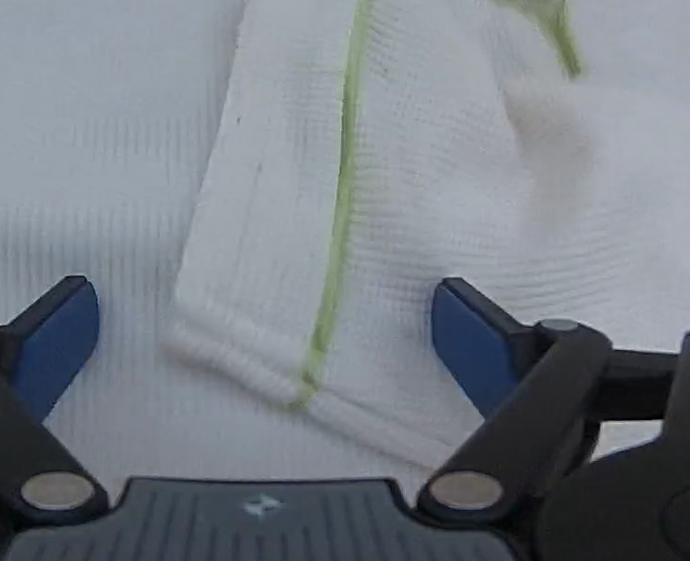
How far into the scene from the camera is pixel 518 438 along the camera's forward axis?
0.08 metres

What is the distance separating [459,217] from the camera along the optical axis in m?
0.17

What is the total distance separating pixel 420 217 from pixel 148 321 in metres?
0.07

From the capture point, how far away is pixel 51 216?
15.2 cm

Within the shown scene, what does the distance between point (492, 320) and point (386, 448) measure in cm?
4.4

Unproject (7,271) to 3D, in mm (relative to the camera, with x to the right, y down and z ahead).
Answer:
(-77, 0, 147)

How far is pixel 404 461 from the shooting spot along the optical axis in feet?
0.52

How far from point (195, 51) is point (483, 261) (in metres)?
0.09

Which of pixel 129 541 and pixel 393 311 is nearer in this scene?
pixel 129 541

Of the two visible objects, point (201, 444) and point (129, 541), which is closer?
point (129, 541)

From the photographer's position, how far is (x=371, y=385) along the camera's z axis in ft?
0.51

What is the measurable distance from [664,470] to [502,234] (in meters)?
0.11

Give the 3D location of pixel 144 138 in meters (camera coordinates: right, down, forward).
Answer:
(-0.050, -0.035, 0.166)

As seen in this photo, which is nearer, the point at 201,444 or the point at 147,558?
the point at 147,558

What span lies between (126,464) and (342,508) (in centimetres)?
9.1

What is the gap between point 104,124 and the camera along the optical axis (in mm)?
165

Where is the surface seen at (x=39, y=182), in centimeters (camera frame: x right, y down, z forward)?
(-7.3, -2.2, 15.5)

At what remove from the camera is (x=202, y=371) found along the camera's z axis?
15.4 cm

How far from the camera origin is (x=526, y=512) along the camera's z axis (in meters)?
0.07

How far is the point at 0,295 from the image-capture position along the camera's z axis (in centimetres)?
14.6

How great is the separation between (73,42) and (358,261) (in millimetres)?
101
